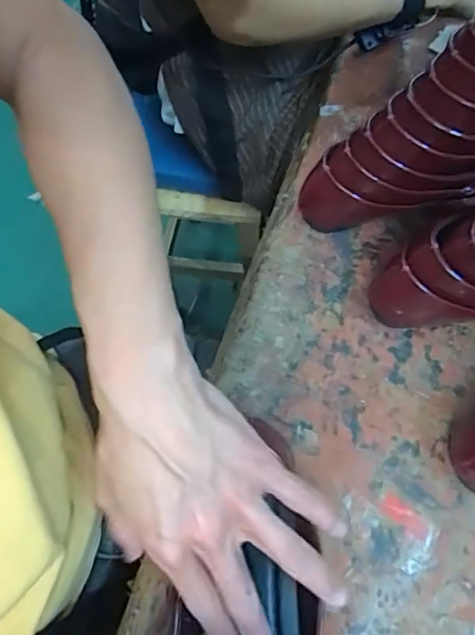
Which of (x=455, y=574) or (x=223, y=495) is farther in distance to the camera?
(x=455, y=574)

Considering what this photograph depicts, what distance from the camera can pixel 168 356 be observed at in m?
0.283

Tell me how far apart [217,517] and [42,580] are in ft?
0.491

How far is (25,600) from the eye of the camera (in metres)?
0.355

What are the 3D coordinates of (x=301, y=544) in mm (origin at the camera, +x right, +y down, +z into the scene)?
(37, 125, 307)

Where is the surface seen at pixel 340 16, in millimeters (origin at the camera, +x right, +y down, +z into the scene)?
(99, -287, 440)

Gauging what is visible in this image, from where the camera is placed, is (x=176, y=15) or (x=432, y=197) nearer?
(x=432, y=197)

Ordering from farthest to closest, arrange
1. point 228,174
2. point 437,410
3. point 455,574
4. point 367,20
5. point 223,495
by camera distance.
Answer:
1. point 228,174
2. point 367,20
3. point 437,410
4. point 455,574
5. point 223,495

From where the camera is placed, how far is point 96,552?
1.466 ft

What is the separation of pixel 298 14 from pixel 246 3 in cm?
7.6

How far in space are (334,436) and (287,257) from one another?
15.4cm

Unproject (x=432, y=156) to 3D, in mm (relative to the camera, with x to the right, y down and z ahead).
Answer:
(144, -119, 354)

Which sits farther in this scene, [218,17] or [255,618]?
[218,17]

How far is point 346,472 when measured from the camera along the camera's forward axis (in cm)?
38.7

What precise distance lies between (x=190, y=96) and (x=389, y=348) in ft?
1.238

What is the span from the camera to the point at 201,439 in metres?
0.291

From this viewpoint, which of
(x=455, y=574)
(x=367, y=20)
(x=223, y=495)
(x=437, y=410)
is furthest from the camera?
(x=367, y=20)

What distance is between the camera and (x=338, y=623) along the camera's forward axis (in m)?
0.357

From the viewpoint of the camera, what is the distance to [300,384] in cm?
40.9

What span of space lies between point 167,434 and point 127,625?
16.2 centimetres

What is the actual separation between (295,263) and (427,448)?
17.8cm

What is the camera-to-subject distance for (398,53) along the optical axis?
21.06 inches

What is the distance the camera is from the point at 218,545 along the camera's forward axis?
0.980 feet
